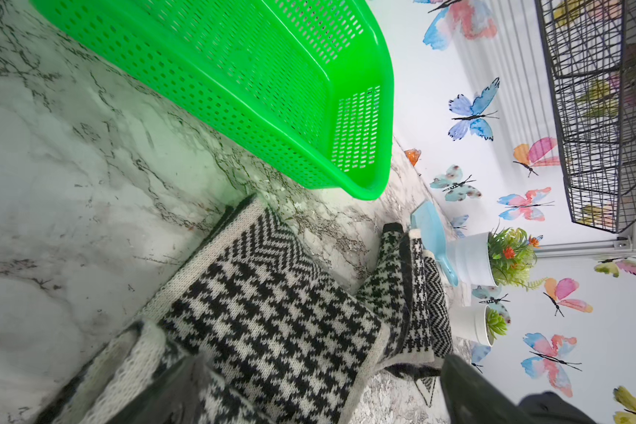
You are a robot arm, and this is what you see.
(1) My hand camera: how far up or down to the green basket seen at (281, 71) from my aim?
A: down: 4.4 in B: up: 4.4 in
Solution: B: up: 4.4 in
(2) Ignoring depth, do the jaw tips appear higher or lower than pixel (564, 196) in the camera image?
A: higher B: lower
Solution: B: lower
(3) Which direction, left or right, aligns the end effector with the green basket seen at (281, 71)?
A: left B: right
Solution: A: left
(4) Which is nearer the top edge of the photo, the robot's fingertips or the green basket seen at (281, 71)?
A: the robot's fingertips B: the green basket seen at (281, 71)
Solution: B: the green basket seen at (281, 71)
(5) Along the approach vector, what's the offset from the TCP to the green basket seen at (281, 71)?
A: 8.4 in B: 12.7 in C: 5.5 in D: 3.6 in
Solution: B: 12.7 in
